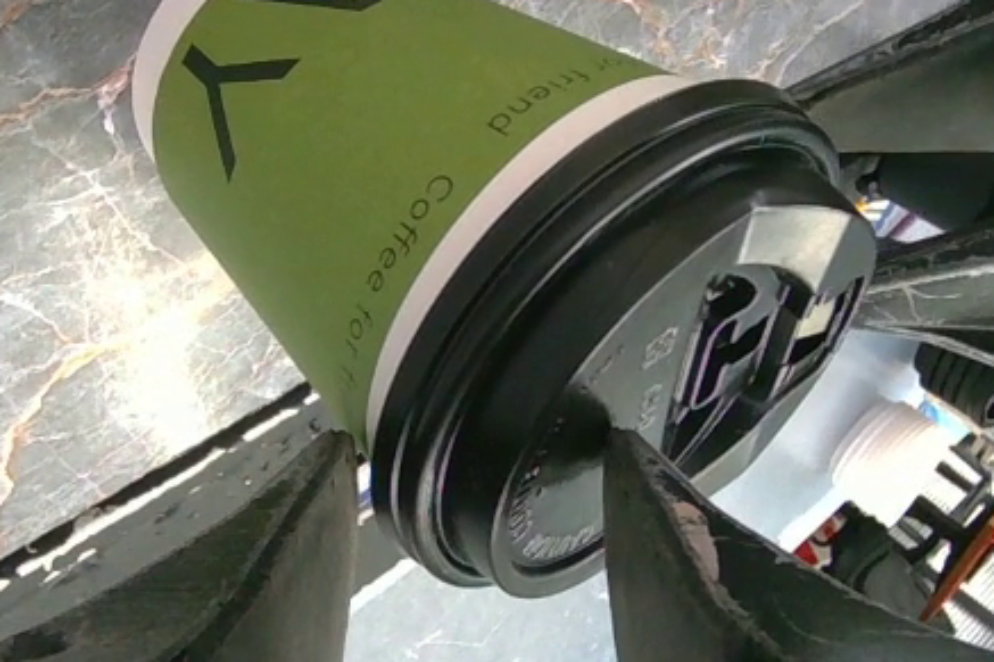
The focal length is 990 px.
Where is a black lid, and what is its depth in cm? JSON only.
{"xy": [644, 308], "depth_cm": 12.5}
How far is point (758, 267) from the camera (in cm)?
13.9
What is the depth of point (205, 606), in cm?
8.2
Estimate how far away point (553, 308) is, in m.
0.12
